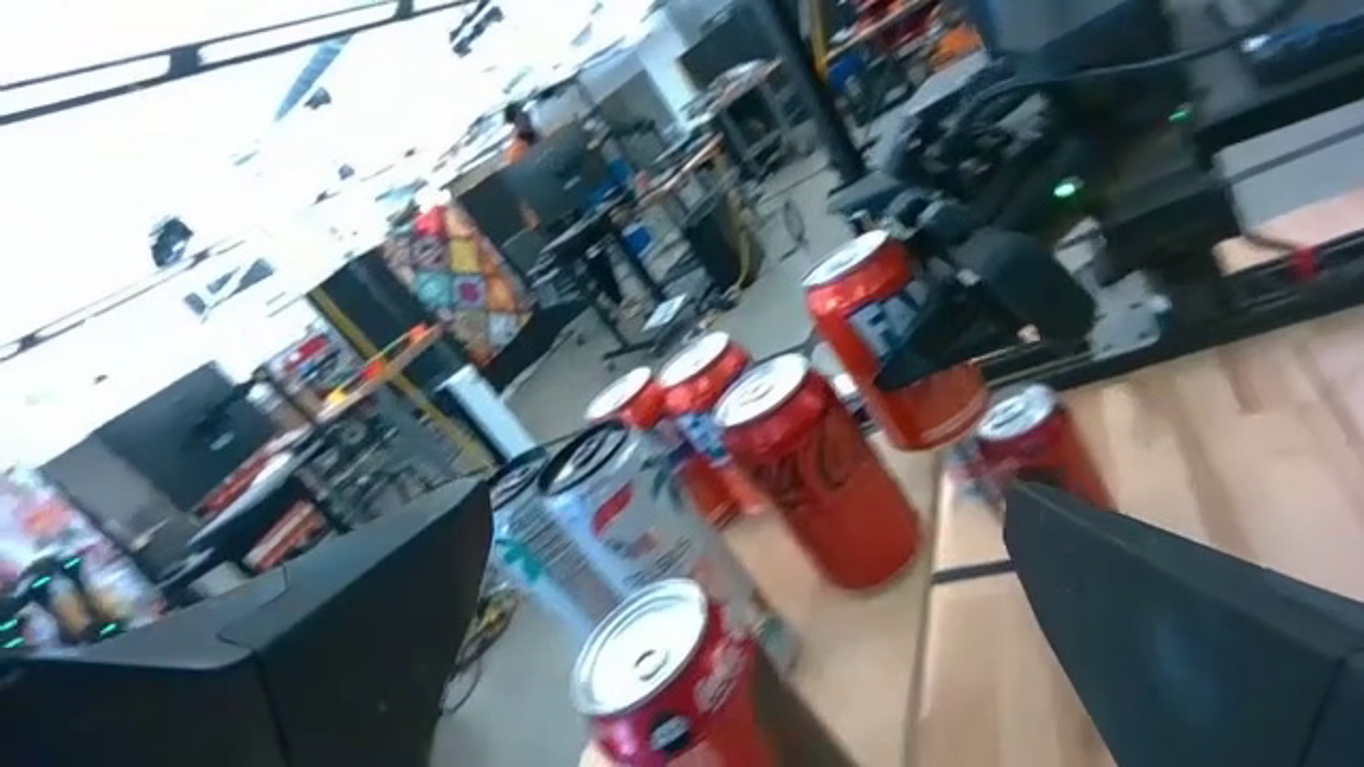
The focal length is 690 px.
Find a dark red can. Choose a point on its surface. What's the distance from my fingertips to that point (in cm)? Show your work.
Where the fingertips would meet: at (752, 510), depth ≈ 11.0 cm
Dark red can: at (1030, 444), depth ≈ 43.8 cm
Ahead = object depth - fingertip depth = 43.8 - 11.0 = 32.8 cm
Right of the fingertips ≈ 20.8 cm
Down from the fingertips ≈ 1.5 cm
Total distance = √(ahead² + right² + down²) = √(32.8² + 20.8² + 1.5²) = 38.9 cm
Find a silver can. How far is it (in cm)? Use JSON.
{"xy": [542, 561], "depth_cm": 34.4}
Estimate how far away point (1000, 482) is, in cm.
46.4
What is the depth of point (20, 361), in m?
3.608
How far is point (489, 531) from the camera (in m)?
0.108
